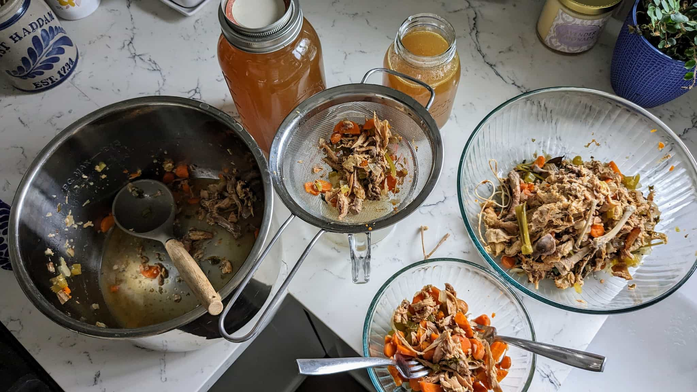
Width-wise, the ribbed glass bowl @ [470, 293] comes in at 17.4 centimeters.
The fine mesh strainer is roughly 15.9 centimeters across.
